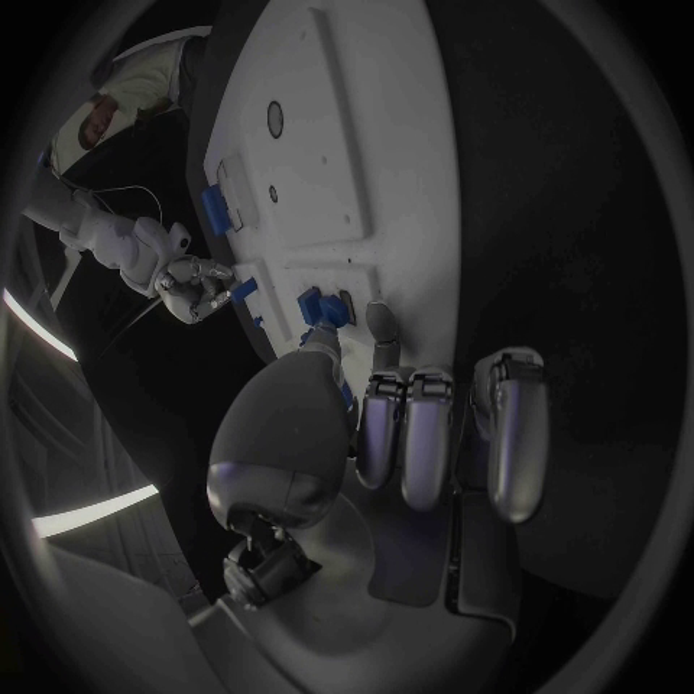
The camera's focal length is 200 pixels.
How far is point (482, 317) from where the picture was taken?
9.1 centimeters

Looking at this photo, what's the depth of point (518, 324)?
7.6 centimeters

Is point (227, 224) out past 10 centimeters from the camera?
yes

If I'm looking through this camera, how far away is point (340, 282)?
13.6 centimeters

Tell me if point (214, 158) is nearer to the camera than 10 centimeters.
no

